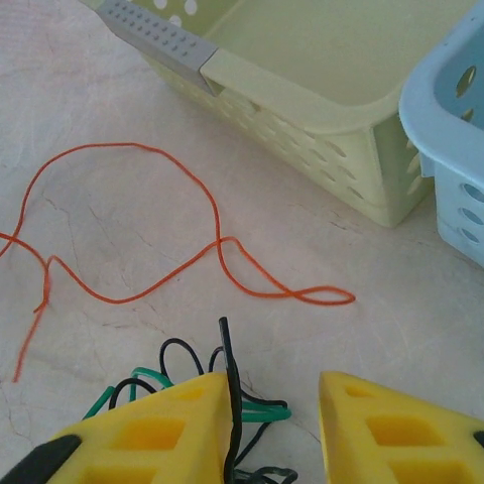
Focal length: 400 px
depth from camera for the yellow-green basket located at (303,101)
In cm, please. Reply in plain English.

In this image, the depth of the yellow-green basket located at (303,101) is roughly 10.5 cm.

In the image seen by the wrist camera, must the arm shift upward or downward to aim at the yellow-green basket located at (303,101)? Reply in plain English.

In image space, the end effector points at the yellow-green basket located at (303,101) after moving up.

